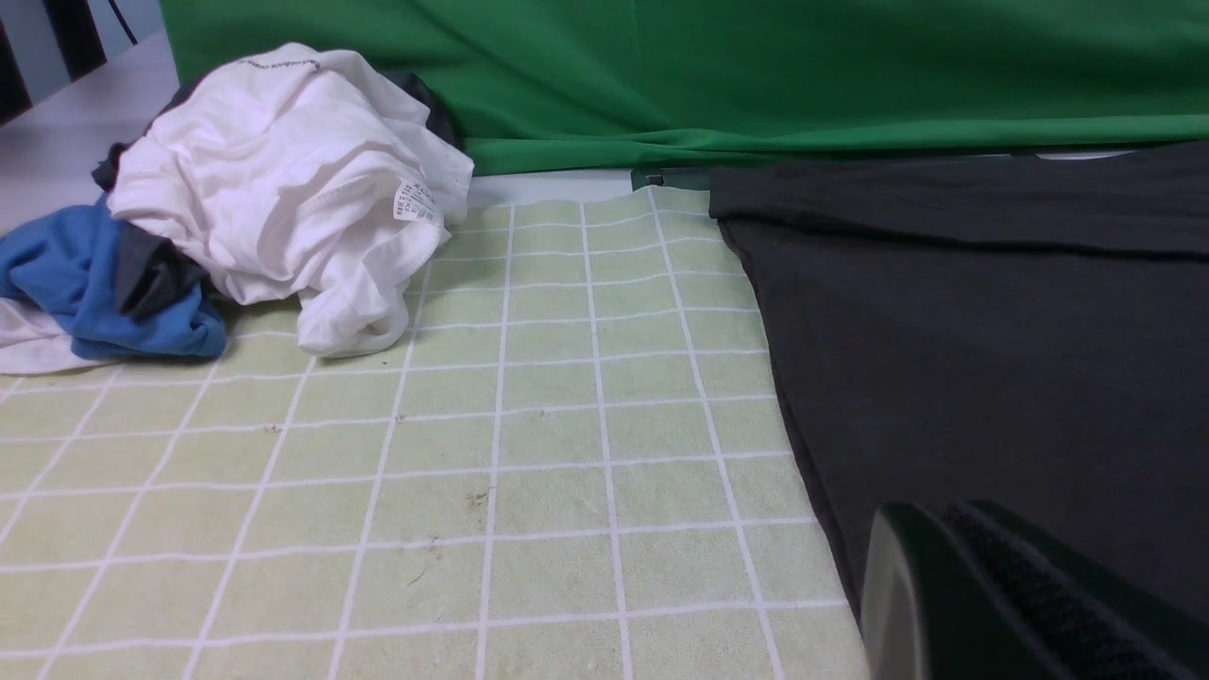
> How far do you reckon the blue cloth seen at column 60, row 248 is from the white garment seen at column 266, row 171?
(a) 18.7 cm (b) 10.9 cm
(b)
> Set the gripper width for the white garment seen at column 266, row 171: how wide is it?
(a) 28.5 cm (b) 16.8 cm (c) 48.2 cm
(b)
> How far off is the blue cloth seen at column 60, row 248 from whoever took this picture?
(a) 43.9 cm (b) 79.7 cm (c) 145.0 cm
(a)
